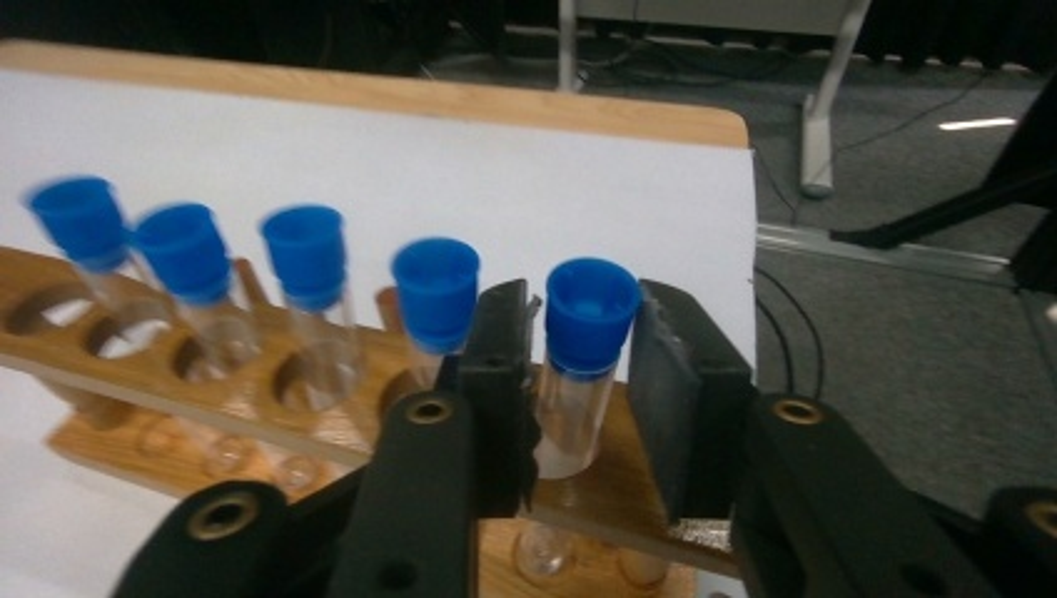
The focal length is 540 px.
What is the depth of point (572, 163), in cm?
35.2
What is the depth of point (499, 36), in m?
1.628
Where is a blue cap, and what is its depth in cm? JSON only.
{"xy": [302, 227], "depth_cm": 11.5}
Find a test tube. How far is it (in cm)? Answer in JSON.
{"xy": [435, 262], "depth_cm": 9.1}
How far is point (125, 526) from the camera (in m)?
0.196
